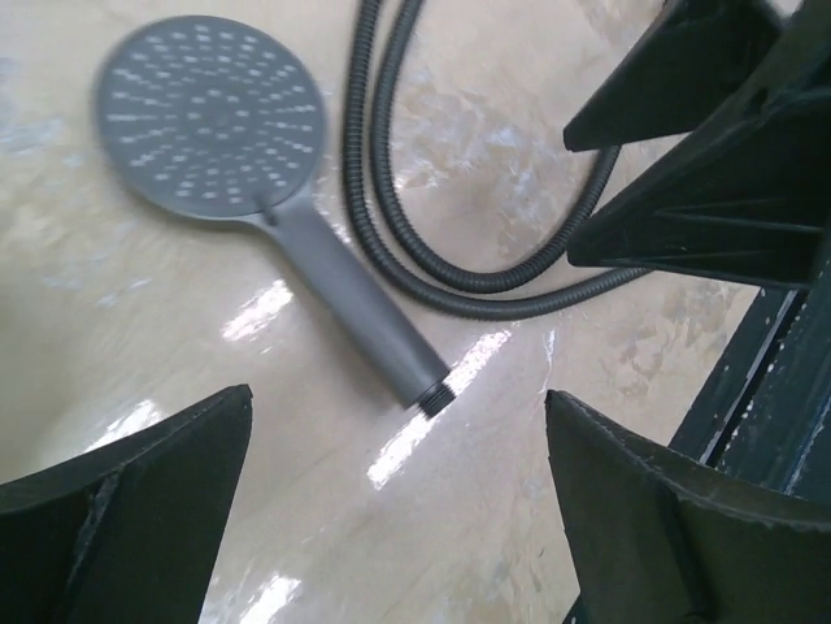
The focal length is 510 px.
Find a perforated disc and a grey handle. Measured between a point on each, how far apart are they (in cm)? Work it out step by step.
Perforated disc: at (209, 111), depth ≈ 26.8 cm
Grey handle: at (382, 332), depth ≈ 26.3 cm
Offset across the image ≈ 15.0 cm
Depth offset = 26.8 − 26.3 = 0.5 cm
Straight-line distance = √(offset across the image² + depth offset²) = √(15.0² + 0.5²) = 15.0 cm
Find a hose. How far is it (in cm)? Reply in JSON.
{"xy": [448, 302], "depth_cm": 31.2}
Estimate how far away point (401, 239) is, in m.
0.31
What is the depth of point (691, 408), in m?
0.38
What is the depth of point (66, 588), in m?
0.07
